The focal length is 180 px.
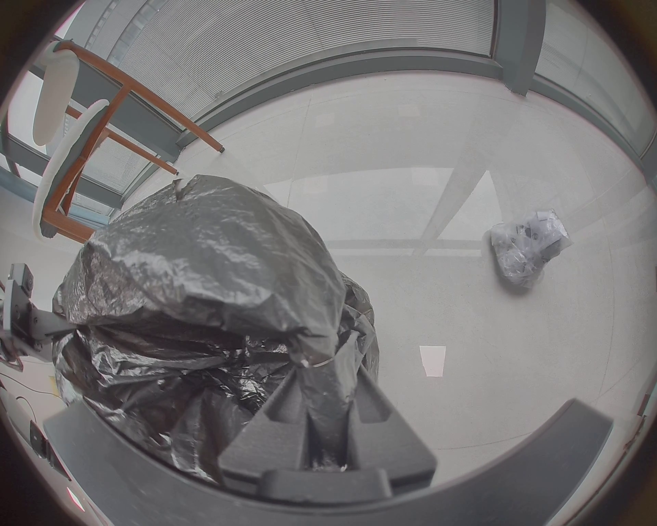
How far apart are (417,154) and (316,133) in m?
0.239

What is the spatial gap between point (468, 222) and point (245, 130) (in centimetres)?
67.4

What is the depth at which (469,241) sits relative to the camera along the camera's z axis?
0.225m

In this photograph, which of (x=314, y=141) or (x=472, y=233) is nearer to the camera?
(x=472, y=233)

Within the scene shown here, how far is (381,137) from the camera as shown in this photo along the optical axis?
30.0 centimetres

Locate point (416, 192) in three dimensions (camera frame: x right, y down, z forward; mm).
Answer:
(150, -122, 263)

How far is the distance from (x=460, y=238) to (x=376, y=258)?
5.47 inches

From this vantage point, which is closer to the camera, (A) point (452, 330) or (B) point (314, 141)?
(A) point (452, 330)

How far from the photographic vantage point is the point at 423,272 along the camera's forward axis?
0.244 metres

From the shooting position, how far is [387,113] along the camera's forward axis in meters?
0.307

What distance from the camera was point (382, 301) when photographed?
25.6cm

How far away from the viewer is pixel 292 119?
400 millimetres

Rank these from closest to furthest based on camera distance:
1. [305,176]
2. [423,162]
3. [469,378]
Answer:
[469,378]
[423,162]
[305,176]

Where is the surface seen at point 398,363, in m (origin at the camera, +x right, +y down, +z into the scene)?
(0.106, 0.145, 0.228)

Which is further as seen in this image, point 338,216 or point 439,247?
point 338,216

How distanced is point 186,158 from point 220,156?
0.347 m

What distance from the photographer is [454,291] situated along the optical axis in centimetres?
22.3

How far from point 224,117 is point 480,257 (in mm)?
946

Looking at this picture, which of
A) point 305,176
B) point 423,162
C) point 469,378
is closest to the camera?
point 469,378

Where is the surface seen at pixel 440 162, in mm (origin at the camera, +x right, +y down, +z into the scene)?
(204, -183, 254)

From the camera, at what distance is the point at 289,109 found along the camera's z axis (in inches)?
16.42

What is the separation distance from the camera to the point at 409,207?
26.5 cm

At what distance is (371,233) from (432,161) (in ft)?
0.586
